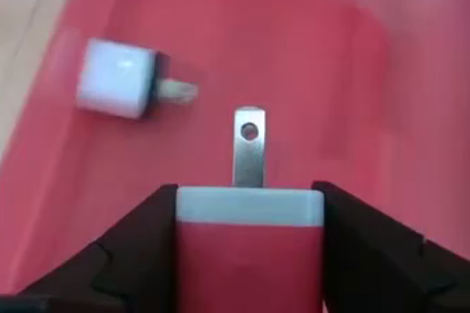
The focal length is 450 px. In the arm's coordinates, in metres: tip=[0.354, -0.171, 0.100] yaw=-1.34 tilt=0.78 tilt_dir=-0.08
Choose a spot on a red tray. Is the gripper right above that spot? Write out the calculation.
Red tray: pixel (387, 79)
Going straight down, the gripper lands at: (249, 204)
Offset right in the picture ≈ 0.132 m
Offset up in the picture ≈ 0.104 m
Picture right, in the arm's axes = (cos(yaw), sin(yaw)) = (cos(-1.34), sin(-1.34)) = (0.229, -0.973)
Picture up, in the arm's axes = (-sin(yaw), cos(yaw)) = (0.973, 0.229)
Move = offset right × picture right + offset up × picture up = 0.132 × (0.229, -0.973) + 0.104 × (0.973, 0.229) = (0.131, -0.105) m
New position = tip + move = (0.354, -0.171) + (0.131, -0.105) = (0.485, -0.276) m
Distance to move = √(0.131² + (-0.105)²) = 0.168 m
Lined up (within 0.02 m)? 0.168 ≥ 0.02, so no
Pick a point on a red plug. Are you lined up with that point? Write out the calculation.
Red plug: pixel (249, 274)
Going straight down, the gripper lands at: (249, 204)
Offset right in the picture ≈ -0.008 m
Offset up in the picture ≈ -0.018 m
Picture right, in the arm's axes = (cos(yaw), sin(yaw)) = (cos(-1.34), sin(-1.34)) = (0.229, -0.973)
Picture up, in the arm's axes = (-sin(yaw), cos(yaw)) = (0.973, 0.229)
Move = offset right × picture right + offset up × picture up = -0.008 × (0.229, -0.973) + (-0.018) × (0.973, 0.229) = (-0.019, 0.004) m
New position = tip + move = (0.354, -0.171) + (-0.019, 0.004) = (0.335, -0.167) m
Distance to move = √((-0.019)² + 0.004²) = 0.019 m
Lined up (within 0.02 m)? 0.019 < 0.02, so yes
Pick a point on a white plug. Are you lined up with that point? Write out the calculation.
White plug: pixel (118, 79)
Going straight down, the gripper lands at: (249, 204)
Offset right in the picture ≈ -0.028 m
Offset up in the picture ≈ 0.067 m
Picture right, in the arm's axes = (cos(yaw), sin(yaw)) = (cos(-1.34), sin(-1.34)) = (0.229, -0.973)
Picture up, in the arm's axes = (-sin(yaw), cos(yaw)) = (0.973, 0.229)
Move = offset right × picture right + offset up × picture up = -0.028 × (0.229, -0.973) + 0.067 × (0.973, 0.229) = (0.059, 0.043) m
New position = tip + move = (0.354, -0.171) + (0.059, 0.043) = (0.413, -0.128) m
Distance to move = √(0.059² + 0.043²) = 0.073 m
Lined up (within 0.02 m)? 0.073 ≥ 0.02, so no
